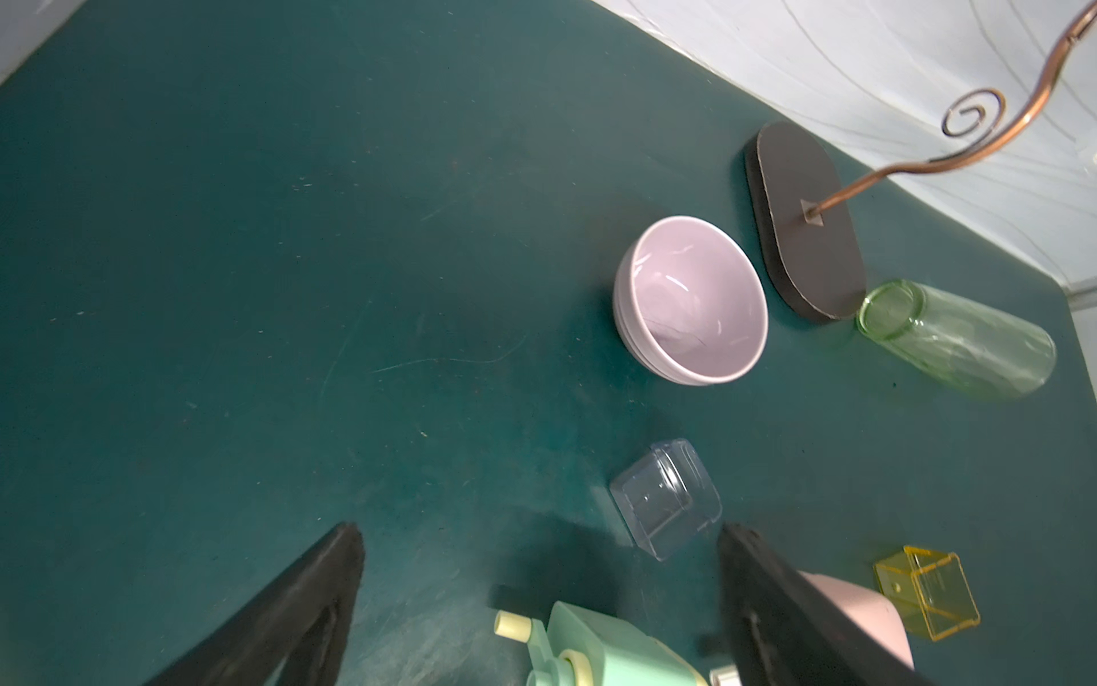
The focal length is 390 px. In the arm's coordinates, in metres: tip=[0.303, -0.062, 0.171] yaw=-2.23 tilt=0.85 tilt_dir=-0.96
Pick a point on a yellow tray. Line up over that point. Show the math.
Yellow tray: at (926, 593)
Going straight down, the gripper lands at: (459, 503)
Offset right in the picture ≈ 0.399 m
Offset up in the picture ≈ -0.076 m
Picture right, in the arm's axes = (cos(yaw), sin(yaw)) = (cos(-2.23), sin(-2.23)) = (-0.612, -0.790)
Picture up, in the arm's axes = (-sin(yaw), cos(yaw)) = (0.790, -0.612)
Move = offset right · picture right + offset up · picture up = 0.399 · (-0.612, -0.790) + (-0.076) · (0.790, -0.612) = (-0.304, -0.269) m
Goal = tip + move = (0.303, -0.062) + (-0.304, -0.269) = (-0.001, -0.331) m
Length of the move = √((-0.304)² + (-0.269)²) = 0.406 m
Lined up before moving (within 0.02 m)? 0.406 ≥ 0.02, so no
